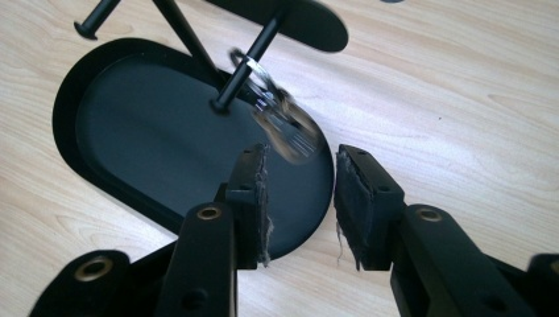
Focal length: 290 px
Is the surface at [15, 52] set back farther from the camera than the surface at [330, 292]? Yes or no? Yes.
For this image, determine the depth of the surface at [263, 136]. Reply in plain English. From the lens, the surface at [263, 136] is about 29.1cm away.
Tell me the distance between the surface at [15, 52] and the surface at [330, 292]. Reply in plain English. The surface at [15, 52] and the surface at [330, 292] sit about 45.3cm from each other.
how far away is the surface at [216, 140] from the camera in this shot
Reply in plain English. The surface at [216, 140] is at a depth of 29.7cm.
Length of the straight line joining the surface at [59, 202] and the surface at [263, 136]? Reply in plain English. The estimated distance from the surface at [263, 136] to the surface at [59, 202] is 23.0cm.
The surface at [59, 202] further away than the surface at [522, 243]? Yes or no? Yes.
Depth to the surface at [139, 193], please. Reply in plain English. The camera is separated from the surface at [139, 193] by 29.4cm.
